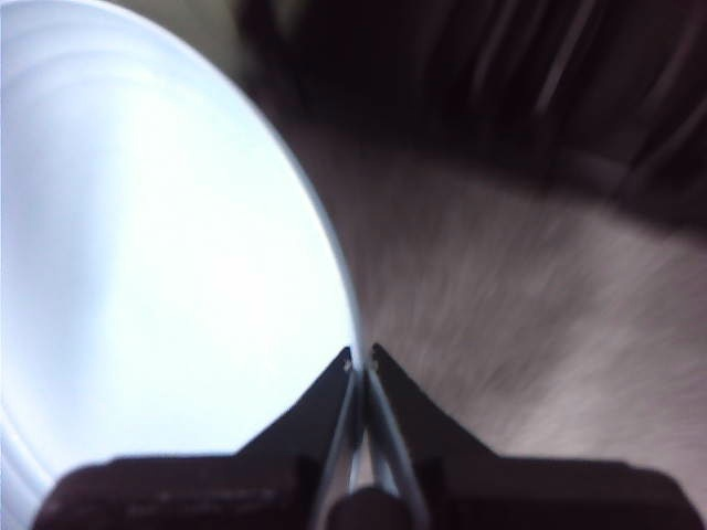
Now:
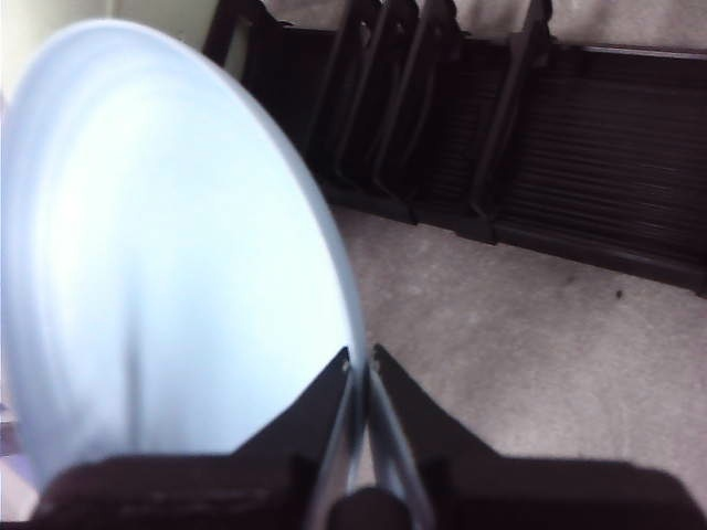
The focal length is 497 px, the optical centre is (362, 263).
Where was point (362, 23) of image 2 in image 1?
out of view
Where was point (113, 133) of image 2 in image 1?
out of view
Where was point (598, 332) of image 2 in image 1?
out of view
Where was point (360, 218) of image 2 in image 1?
[438, 181]
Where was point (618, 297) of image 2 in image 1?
out of view
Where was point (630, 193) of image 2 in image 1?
out of view
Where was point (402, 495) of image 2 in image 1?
on the gripper
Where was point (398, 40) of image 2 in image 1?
out of view
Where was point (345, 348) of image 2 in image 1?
on the gripper
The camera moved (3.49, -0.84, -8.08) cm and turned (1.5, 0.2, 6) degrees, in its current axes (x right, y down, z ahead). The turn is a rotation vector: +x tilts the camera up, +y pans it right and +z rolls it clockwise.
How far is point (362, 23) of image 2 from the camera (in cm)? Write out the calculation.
In image 1: out of view, so can't triangulate
Depth by eye ≈ 26.6 cm
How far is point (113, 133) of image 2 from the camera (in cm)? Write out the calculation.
In image 1: out of view, so can't triangulate
Depth by eye ≈ 18.7 cm
